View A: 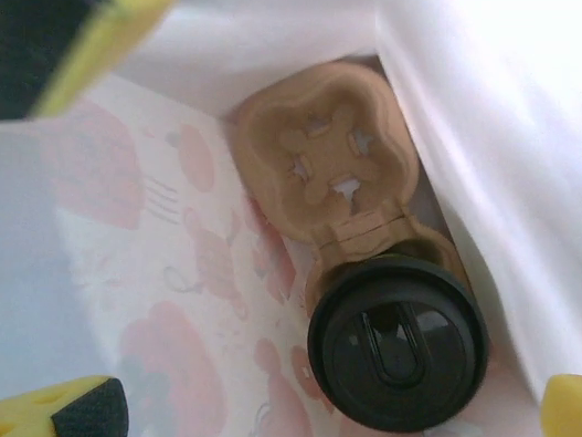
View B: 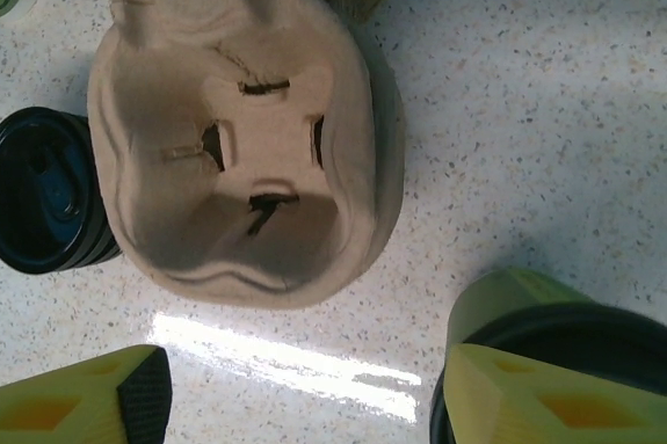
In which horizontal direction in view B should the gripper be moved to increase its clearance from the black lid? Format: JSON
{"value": "right"}
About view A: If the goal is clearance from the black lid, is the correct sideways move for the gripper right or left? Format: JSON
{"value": "left"}
